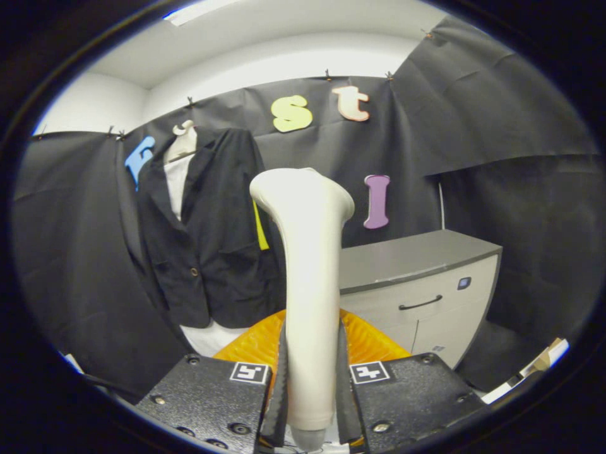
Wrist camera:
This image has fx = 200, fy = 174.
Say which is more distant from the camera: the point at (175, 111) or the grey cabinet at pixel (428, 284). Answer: Between the point at (175, 111) and the grey cabinet at pixel (428, 284), the object deeper in the scene is the point at (175, 111).
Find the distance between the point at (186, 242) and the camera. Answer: The camera sees the point at (186, 242) at a depth of 46.5 cm.
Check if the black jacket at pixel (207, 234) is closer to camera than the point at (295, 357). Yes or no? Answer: No.
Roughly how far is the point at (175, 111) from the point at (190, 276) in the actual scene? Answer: The point at (190, 276) lies at a distance from the point at (175, 111) of about 114.6 cm.
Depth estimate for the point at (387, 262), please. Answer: Looking through the camera, the point at (387, 262) is about 48.6 cm away.
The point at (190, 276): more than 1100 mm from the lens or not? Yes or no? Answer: No.
